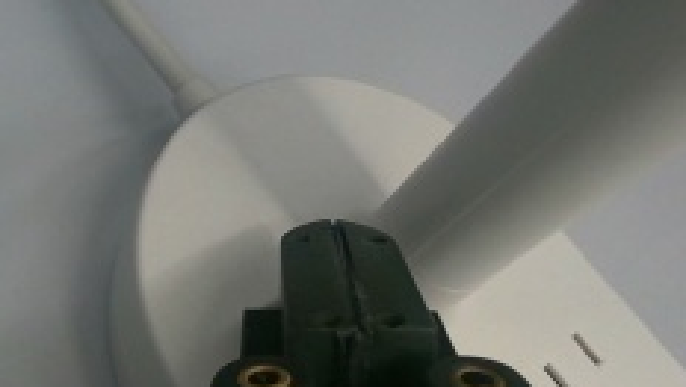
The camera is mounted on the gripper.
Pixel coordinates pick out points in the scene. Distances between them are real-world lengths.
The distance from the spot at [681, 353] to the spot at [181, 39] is 7 inches.
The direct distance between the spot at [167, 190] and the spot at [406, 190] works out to 2 inches.
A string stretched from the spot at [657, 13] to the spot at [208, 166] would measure 3 inches.
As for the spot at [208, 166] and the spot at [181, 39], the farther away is the spot at [181, 39].
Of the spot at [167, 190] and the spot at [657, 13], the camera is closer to the spot at [657, 13].
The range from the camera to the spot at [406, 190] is 4 inches.
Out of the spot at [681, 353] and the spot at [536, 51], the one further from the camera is the spot at [681, 353].
